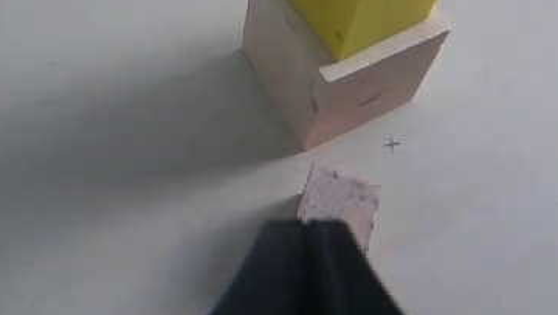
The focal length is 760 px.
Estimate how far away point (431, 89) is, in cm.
47.9
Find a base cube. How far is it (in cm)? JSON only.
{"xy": [326, 96], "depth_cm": 39.2}
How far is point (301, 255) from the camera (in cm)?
10.2
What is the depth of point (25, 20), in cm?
46.3
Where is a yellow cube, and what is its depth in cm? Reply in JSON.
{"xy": [349, 11], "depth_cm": 35.1}
